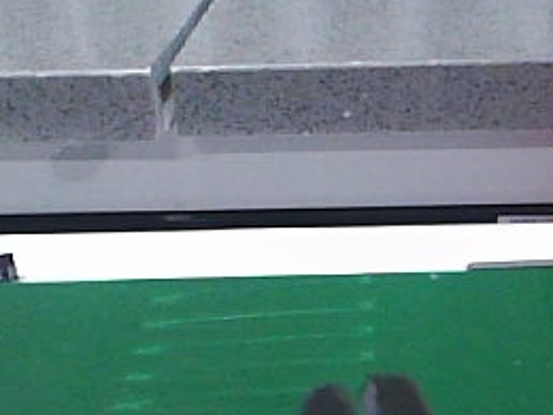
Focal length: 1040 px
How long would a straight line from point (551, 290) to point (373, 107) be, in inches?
~7.5 in.
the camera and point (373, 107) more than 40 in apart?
No.
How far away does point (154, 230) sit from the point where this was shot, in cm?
~59.4 cm.
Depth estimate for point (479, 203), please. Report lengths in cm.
~57.3 cm.
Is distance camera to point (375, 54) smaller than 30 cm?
No.
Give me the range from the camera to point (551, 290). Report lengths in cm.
~36.6 cm.
